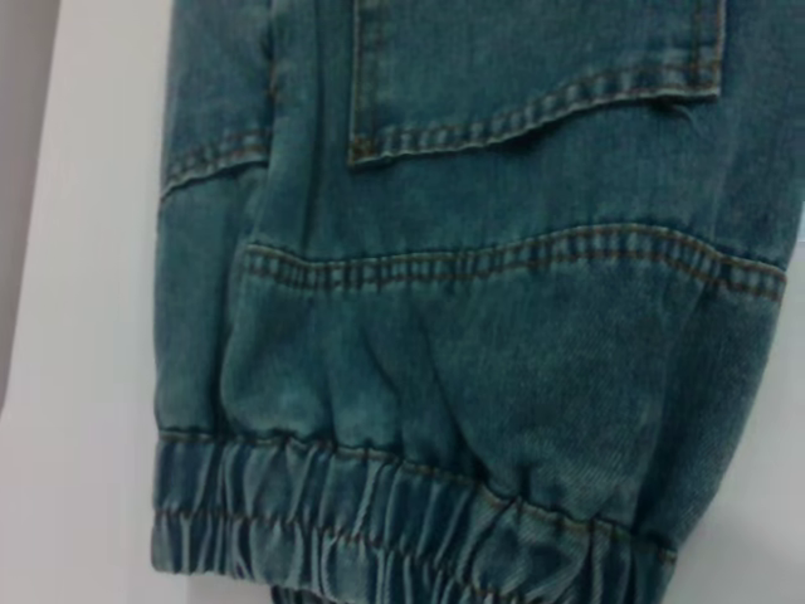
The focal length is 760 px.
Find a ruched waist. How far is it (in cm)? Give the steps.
Position in the image: (404, 529)
Edges: (156, 514), (635, 537)
Apparent size = √((635 − 156)² + (537 − 514)²) = 480 px
Real size ≈ 13.0 cm
Depth = focal length × real size / apparent size = 760 × 13.0 / 480 = 20.6 cm
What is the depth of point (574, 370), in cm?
18.6
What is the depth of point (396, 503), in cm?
19.8
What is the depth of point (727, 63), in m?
0.20
